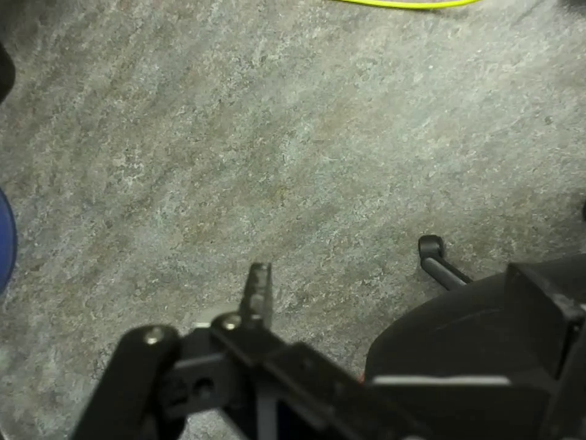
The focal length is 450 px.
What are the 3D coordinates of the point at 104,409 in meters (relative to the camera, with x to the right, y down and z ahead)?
(-0.036, 0.036, 0.087)

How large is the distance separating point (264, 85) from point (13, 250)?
980 millimetres

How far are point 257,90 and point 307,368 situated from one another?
3.505 ft

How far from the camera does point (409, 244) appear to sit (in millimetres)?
966

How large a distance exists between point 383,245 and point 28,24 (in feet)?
4.100

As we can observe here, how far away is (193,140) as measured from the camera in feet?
3.851

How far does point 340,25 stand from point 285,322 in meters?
0.704

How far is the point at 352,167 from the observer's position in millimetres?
1009

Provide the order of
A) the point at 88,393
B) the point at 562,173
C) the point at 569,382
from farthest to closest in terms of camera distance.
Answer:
the point at 88,393, the point at 562,173, the point at 569,382

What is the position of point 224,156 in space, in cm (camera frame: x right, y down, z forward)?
(-17.2, -16.2, 113.9)

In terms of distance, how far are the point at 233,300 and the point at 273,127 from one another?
0.447 metres

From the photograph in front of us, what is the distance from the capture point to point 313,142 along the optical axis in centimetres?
104.4

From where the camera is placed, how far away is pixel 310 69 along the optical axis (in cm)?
104.1

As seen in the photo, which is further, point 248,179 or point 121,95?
point 121,95

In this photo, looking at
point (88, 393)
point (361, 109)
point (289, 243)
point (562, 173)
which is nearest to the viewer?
point (562, 173)

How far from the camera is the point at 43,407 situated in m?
1.430

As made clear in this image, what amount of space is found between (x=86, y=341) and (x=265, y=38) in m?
1.005

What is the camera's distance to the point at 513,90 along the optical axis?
0.876 meters

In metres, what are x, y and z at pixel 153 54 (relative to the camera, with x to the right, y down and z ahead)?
(-0.375, -0.445, 1.212)

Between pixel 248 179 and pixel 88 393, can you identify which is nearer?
pixel 248 179

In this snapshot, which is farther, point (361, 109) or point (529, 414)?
point (361, 109)

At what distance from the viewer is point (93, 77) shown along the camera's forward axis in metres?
1.293

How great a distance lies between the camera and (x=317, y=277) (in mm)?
1053
